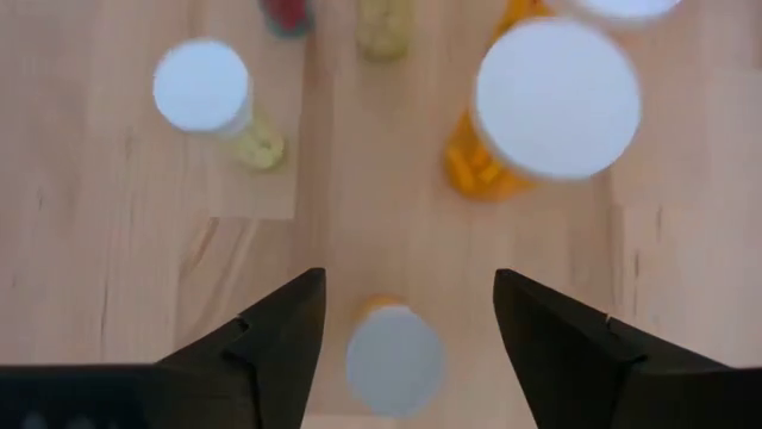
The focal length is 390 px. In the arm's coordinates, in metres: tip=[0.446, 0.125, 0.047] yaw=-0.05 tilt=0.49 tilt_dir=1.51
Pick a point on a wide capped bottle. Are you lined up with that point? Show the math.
Wide capped bottle: at (557, 97)
Going straight down, the gripper lands at: (401, 277)
Error right in the image ≈ 0.038 m
Error up in the image ≈ 0.050 m
Image right, in the arm's axes = (cos(yaw), sin(yaw)) = (cos(-0.05), sin(-0.05)) = (0.999, -0.050)
Image up, in the arm's axes = (-sin(yaw), cos(yaw)) = (0.050, 0.999)
Move = error right × image right + error up × image up = 0.038 × (0.999, -0.050) + 0.050 × (0.050, 0.999) = (0.040, 0.048) m
Goal = tip + move = (0.446, 0.125) + (0.040, 0.048) = (0.486, 0.173) m
Length of the move = √(0.040² + 0.048²) = 0.062 m
Lined up (within 0.02 m)? 0.062 ≥ 0.02, so no
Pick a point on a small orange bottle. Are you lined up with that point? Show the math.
Small orange bottle: at (395, 360)
Going straight down, the gripper lands at: (401, 277)
Error right in the image ≈ -0.006 m
Error up in the image ≈ -0.020 m
Image right, in the arm's axes = (cos(yaw), sin(yaw)) = (cos(-0.05), sin(-0.05)) = (0.999, -0.050)
Image up, in the arm's axes = (-sin(yaw), cos(yaw)) = (0.050, 0.999)
Move = error right × image right + error up × image up = -0.006 × (0.999, -0.050) + (-0.020) × (0.050, 0.999) = (-0.007, -0.020) m
Goal = tip + move = (0.446, 0.125) + (-0.007, -0.020) = (0.439, 0.105) m
Length of the move = √((-0.007)² + (-0.020)²) = 0.021 m
Lined up (within 0.02 m)? 0.021 ≥ 0.02, so no
